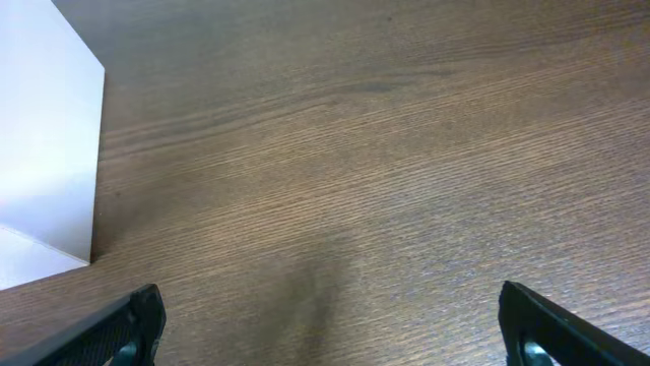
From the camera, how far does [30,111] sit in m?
0.184

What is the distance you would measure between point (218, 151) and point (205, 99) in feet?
0.187

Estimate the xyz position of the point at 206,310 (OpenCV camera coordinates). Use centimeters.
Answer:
(-6.4, 7.1, 18.1)

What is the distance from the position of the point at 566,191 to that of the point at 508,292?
15.4 centimetres

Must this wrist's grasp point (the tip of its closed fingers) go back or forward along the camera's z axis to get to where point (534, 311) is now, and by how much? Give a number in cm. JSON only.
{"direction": "back", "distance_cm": 1.9}

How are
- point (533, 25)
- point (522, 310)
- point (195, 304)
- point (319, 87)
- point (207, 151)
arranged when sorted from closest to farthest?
point (522, 310)
point (195, 304)
point (207, 151)
point (319, 87)
point (533, 25)

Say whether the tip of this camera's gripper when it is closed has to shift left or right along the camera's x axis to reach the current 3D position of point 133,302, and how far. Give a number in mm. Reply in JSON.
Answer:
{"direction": "left", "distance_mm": 48}

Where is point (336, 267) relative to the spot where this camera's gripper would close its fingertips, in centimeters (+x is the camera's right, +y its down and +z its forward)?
(0.9, 1.4, 9.3)

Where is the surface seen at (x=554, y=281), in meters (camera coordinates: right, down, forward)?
(0.125, 0.053, 0.175)

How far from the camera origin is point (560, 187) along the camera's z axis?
203mm

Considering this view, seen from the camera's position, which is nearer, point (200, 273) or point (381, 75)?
point (200, 273)

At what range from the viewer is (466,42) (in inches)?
10.96

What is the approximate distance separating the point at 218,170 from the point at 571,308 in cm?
22.1

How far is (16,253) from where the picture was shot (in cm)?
16.7

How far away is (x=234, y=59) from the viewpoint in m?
0.288

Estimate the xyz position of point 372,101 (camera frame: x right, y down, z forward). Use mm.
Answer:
(38, -61, 251)

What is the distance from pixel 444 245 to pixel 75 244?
216mm

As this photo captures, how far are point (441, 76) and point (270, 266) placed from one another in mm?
194

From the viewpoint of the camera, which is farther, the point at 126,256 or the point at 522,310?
the point at 126,256

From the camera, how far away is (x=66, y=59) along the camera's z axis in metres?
0.233

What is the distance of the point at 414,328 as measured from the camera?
0.169 meters

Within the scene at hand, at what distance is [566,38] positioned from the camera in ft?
0.894

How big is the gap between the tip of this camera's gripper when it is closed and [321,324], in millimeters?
88

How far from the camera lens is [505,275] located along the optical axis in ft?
0.587

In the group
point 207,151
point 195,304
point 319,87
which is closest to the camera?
point 195,304

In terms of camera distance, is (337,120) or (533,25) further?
(533,25)

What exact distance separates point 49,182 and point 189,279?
0.313 ft
